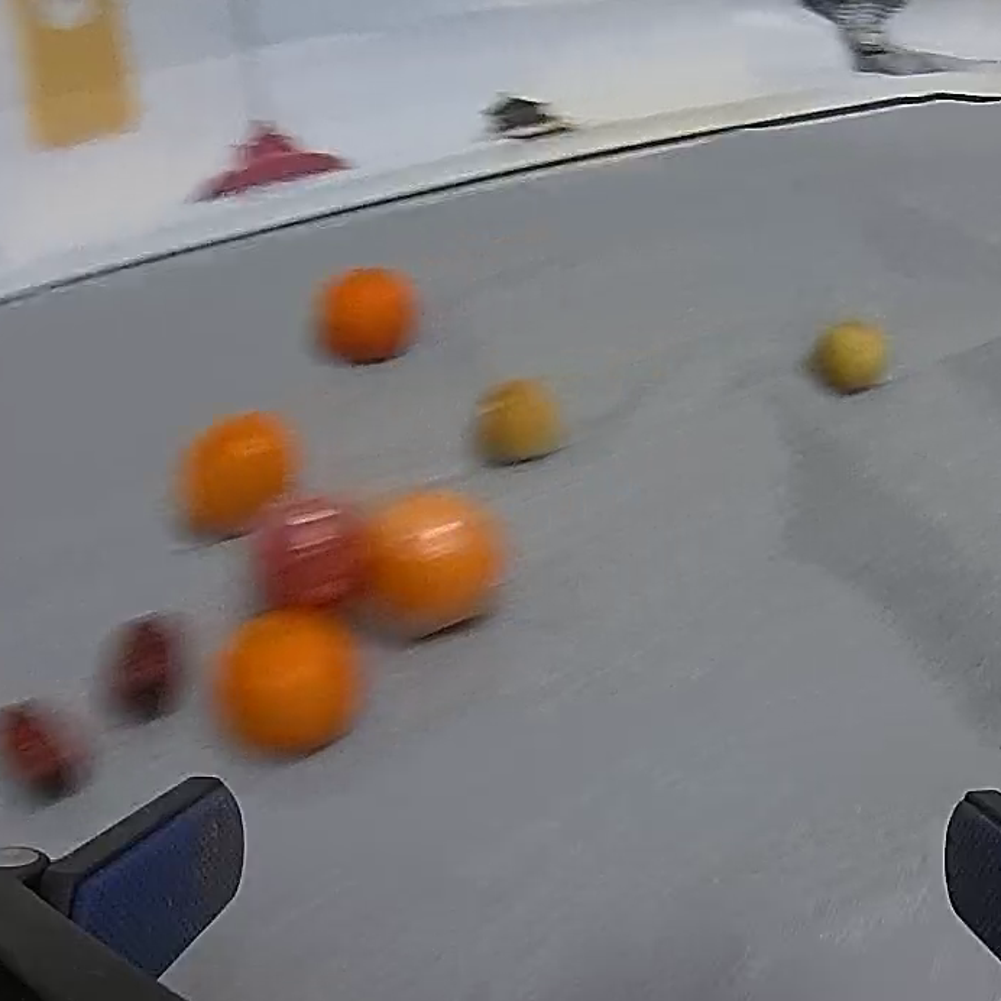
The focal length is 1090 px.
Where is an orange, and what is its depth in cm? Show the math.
Pixel: (288, 682)
Endpoints: (286, 609), (286, 754)
Apparent span = 754 - 609 = 145 px
Physical span ≈ 3.8 cm
Depth = focal length · physical span / apparent span = 1090 · 3.8 / 145 = 28.6 cm
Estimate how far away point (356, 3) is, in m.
0.536
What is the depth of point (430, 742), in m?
0.274
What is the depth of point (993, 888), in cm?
11.4
